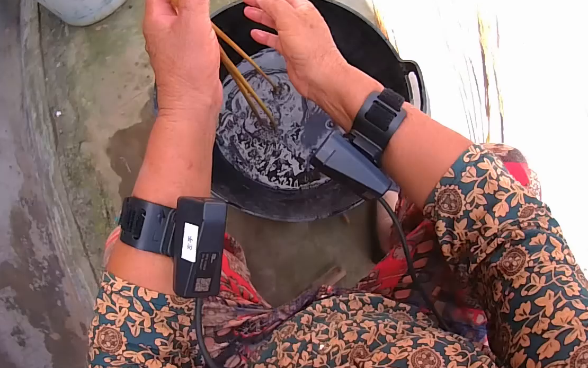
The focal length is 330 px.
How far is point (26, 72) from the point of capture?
2.085 ft

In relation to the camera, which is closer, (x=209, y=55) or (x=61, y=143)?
(x=209, y=55)

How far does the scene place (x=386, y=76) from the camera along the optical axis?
593mm

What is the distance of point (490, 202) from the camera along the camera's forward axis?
0.231 meters

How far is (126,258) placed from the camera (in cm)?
21.4

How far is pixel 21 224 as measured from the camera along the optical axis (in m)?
0.524

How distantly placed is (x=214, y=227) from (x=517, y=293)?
221mm

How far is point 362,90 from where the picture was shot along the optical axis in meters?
0.275

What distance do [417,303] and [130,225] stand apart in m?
0.334

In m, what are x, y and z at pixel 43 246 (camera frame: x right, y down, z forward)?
(-0.565, 0.132, 0.571)

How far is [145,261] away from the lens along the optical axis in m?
0.216

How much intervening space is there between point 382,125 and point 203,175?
0.151m

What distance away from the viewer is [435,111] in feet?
2.533

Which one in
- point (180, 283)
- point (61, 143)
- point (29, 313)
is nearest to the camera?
point (180, 283)

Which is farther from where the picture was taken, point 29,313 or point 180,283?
point 29,313

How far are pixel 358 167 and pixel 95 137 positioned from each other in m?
0.700

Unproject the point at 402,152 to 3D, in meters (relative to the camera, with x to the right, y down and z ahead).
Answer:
(0.092, -0.027, 0.265)

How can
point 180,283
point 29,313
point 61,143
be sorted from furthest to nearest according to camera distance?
1. point 61,143
2. point 29,313
3. point 180,283

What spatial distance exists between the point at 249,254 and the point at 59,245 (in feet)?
1.557

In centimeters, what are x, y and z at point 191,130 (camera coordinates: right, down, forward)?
(-7.1, -3.9, 22.2)

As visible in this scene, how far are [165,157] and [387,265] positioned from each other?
0.298m

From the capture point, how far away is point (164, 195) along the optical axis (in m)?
0.218
